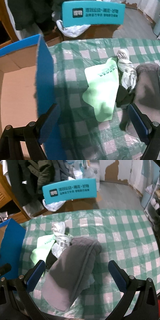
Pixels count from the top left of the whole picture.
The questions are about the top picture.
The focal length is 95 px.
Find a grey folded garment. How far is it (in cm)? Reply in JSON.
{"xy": [147, 88], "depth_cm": 20.8}
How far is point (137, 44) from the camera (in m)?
0.34
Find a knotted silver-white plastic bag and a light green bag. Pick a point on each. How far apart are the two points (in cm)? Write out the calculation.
Knotted silver-white plastic bag: at (126, 69), depth ≈ 24.8 cm
Light green bag: at (102, 89), depth ≈ 23.8 cm
Gap across the image ≈ 8.7 cm
Depth gap = 24.8 − 23.8 = 1.0 cm
Straight-line distance = √(gap across the image² + depth gap²) = √(8.7² + 1.0²) = 8.8 cm
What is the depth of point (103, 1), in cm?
36.3
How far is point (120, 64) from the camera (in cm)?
25.1
